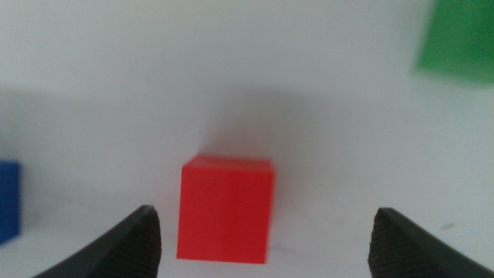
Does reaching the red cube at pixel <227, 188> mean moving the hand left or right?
left
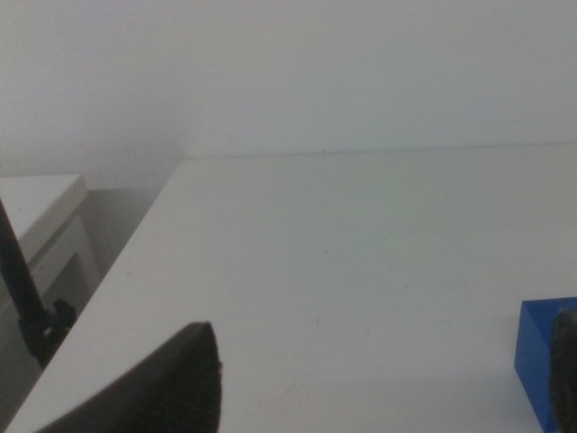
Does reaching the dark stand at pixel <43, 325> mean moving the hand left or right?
left
